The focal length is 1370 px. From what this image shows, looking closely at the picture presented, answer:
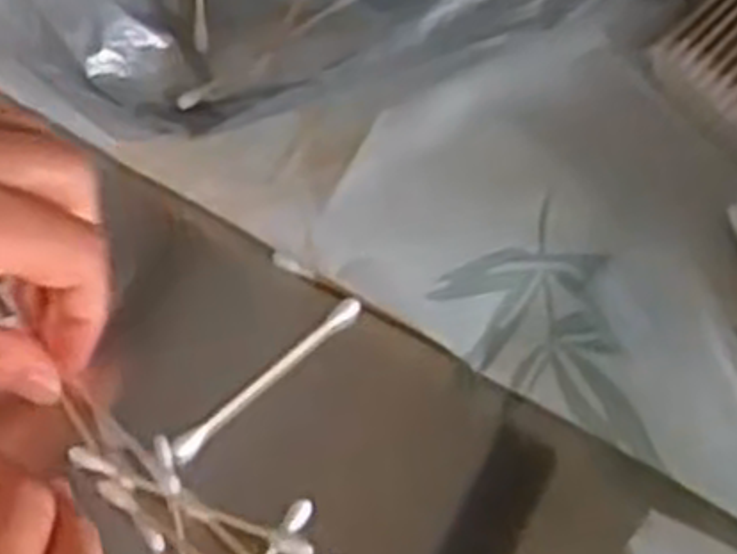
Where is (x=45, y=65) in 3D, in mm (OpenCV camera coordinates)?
(-98, -65, 410)

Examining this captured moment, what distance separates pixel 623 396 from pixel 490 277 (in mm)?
50

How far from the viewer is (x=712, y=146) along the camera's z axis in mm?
436

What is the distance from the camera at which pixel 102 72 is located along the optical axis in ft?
1.35

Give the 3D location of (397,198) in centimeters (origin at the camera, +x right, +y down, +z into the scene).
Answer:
(0.9, -2.4, 41.3)

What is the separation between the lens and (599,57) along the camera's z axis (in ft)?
1.46

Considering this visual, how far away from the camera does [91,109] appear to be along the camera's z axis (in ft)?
1.36

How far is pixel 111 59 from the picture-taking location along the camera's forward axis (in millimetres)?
415

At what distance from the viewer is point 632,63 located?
449 mm

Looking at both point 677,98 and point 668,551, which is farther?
point 677,98

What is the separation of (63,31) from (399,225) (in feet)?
0.38

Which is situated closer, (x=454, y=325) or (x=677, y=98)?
(x=454, y=325)

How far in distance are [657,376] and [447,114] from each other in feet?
0.34

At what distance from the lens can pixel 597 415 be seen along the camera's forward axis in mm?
388

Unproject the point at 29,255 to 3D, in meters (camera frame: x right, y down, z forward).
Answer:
(-0.084, -0.005, 0.336)

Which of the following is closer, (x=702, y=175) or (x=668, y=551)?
(x=668, y=551)

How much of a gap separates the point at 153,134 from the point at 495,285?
11.4cm

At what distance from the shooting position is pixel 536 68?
43.8cm

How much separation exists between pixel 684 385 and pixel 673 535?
40mm

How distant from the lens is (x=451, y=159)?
0.42 m

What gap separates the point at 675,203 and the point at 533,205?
43 mm
